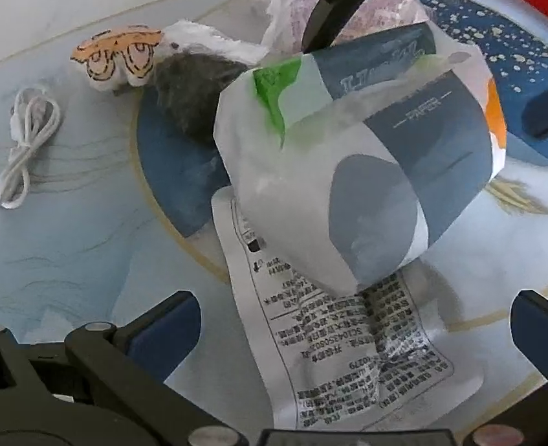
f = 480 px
the spot at (163, 339) camera range (cm): 11.6
the spot at (209, 247) camera range (cm): 18.1
the spot at (420, 326) camera range (cm): 15.7
